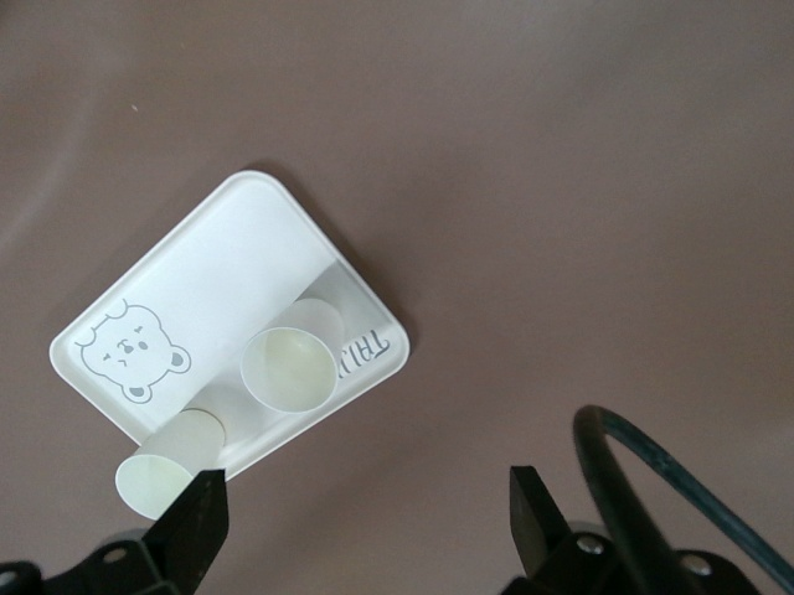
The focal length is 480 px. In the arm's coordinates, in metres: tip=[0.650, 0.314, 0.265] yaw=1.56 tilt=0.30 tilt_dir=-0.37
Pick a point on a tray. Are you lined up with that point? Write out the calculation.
Tray: at (236, 267)
Spot straight below the gripper: (416, 251)
Gap right in the picture ≈ -0.157 m
Gap up in the picture ≈ -0.015 m
Picture right, in the arm's axes = (cos(yaw), sin(yaw)) = (cos(1.56), sin(1.56)) = (0.011, 1.000)
Picture up, in the arm's axes = (-sin(yaw), cos(yaw)) = (-1.000, 0.011)
Move = gap right · picture right + gap up · picture up = -0.157 · (0.011, 1.000) + (-0.015) · (-1.000, 0.011) = (0.013, -0.157) m
New position = tip + move = (0.650, 0.314) + (0.013, -0.157) = (0.663, 0.157) m
Distance to move = √(0.013² + (-0.157)²) = 0.158 m
Lined up (within 0.02 m)? 0.158 ≥ 0.02, so no
